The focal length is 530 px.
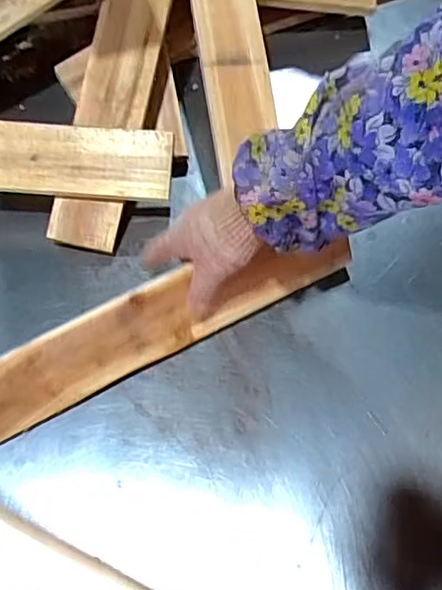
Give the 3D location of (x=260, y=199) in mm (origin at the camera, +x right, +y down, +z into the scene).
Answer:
(32, -76, 456)

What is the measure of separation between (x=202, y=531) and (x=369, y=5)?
700 millimetres

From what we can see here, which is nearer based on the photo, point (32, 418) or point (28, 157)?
point (32, 418)

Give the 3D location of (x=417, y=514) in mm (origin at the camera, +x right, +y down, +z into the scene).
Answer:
(190, 213, 500)

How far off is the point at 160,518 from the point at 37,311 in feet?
0.898

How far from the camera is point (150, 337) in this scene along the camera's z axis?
55.3 cm

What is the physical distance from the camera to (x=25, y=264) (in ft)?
2.112

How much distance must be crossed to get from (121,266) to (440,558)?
0.454 m

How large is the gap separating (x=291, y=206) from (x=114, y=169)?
25.1 centimetres

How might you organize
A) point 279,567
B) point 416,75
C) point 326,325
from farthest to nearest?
point 326,325
point 279,567
point 416,75

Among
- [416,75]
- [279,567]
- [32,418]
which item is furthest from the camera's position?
[32,418]

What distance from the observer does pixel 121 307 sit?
1.747 feet

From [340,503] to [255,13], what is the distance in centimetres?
58.6

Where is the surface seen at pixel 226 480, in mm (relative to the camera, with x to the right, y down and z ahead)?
(5, 188, 520)

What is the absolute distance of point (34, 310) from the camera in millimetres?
613

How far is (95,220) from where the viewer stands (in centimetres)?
62.6

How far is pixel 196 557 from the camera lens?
487 millimetres

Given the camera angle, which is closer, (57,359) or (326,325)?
(57,359)

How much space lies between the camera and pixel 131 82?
65.3 centimetres

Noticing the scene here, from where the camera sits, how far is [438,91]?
36.1 centimetres

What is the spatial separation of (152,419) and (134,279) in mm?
171

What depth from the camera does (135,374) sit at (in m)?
0.569

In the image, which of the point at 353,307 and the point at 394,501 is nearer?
the point at 394,501
